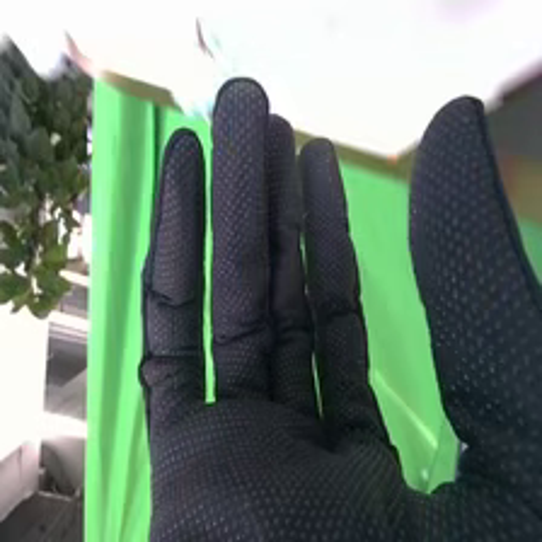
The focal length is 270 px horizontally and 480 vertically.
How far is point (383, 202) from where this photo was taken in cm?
114.5

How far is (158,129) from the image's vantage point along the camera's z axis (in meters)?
1.202

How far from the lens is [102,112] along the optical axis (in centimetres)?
116.2

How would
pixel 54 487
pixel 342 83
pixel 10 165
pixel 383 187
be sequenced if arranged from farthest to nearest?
pixel 54 487 → pixel 10 165 → pixel 383 187 → pixel 342 83

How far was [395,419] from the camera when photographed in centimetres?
119.4

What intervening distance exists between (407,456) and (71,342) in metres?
4.350

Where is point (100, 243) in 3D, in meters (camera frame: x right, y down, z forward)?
(-0.756, -0.064, 1.185)

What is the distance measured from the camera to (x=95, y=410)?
1.204 metres

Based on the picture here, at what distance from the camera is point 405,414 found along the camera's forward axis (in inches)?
47.09

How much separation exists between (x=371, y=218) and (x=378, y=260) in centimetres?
10.3

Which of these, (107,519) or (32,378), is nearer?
(107,519)

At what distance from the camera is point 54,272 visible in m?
2.617

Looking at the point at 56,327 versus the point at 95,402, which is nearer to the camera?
the point at 95,402

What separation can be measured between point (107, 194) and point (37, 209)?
2071 mm

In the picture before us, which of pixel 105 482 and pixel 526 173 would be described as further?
pixel 105 482

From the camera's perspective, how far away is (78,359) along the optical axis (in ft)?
12.703

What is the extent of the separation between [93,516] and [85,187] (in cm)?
224.8

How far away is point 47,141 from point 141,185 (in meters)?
1.988

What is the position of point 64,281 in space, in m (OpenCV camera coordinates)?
(-2.049, 0.069, 2.648)

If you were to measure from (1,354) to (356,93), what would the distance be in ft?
11.986

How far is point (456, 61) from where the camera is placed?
5.98 inches

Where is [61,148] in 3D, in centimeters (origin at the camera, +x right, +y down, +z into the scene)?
(-205.3, -65.7, 262.2)

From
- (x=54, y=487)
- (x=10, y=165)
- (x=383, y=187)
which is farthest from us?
(x=54, y=487)
